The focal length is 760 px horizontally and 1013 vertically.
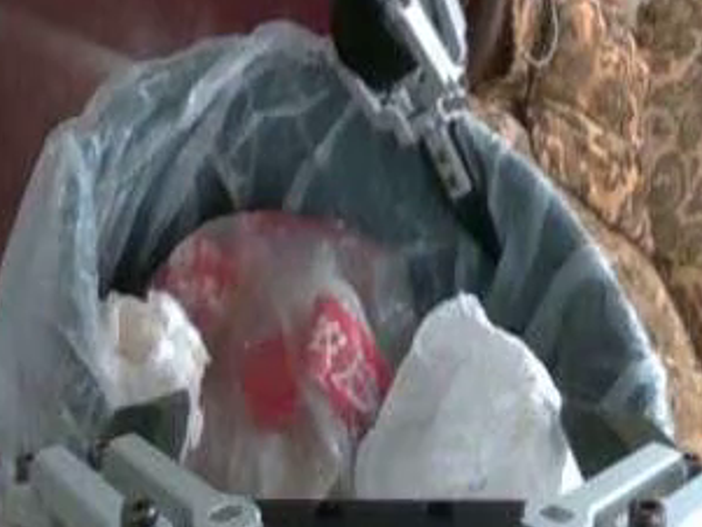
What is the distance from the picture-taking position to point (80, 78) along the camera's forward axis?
752mm

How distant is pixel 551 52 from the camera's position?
1.768 m

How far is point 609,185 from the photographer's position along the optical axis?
179.7 cm

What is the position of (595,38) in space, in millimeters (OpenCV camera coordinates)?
(580, -403, 1785)

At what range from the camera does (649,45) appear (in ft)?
6.745

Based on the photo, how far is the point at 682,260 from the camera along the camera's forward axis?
1.892m

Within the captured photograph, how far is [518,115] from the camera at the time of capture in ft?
5.886

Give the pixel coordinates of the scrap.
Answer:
(467,406)

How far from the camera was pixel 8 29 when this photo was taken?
2.358 ft

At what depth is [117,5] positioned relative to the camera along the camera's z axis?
0.859 metres
